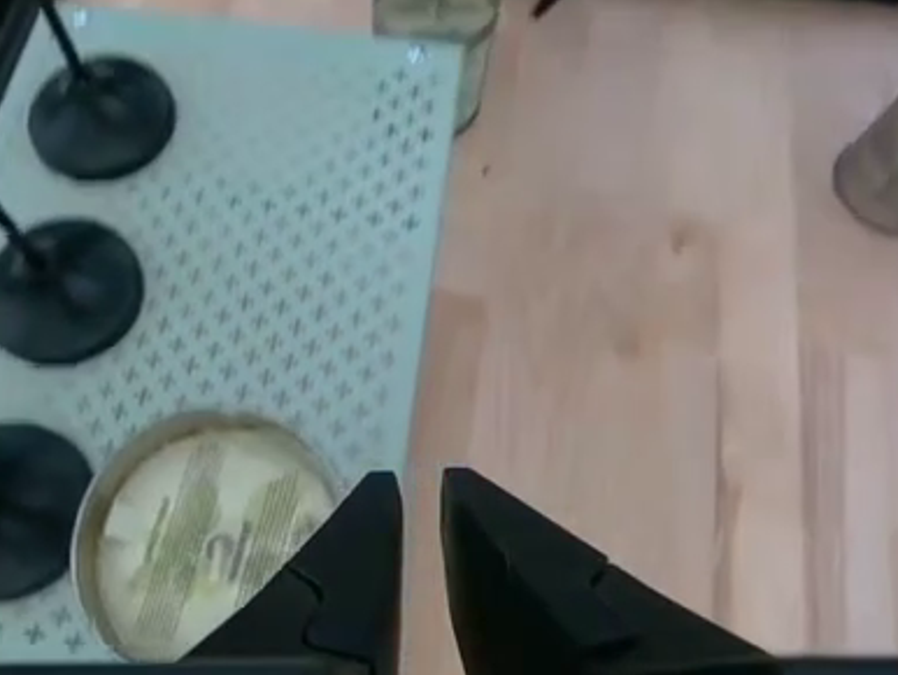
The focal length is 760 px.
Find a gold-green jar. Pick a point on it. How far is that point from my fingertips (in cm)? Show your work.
Where the fingertips would meet: pixel (413, 495), depth ≈ 11.0 cm
Gold-green jar: pixel (203, 531), depth ≈ 21.7 cm
Forward = object depth − fingertip depth = 21.7 − 11.0 = 10.7 cm
Right of the fingertips ≈ -5.0 cm
Down from the fingertips ≈ 2.9 cm
Total distance = √(forward² + right² + down²) = √(10.7² + (-5.0)² + 2.9²) = 12.2 cm
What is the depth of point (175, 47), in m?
0.371
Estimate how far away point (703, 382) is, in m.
0.450
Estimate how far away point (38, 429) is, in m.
0.294
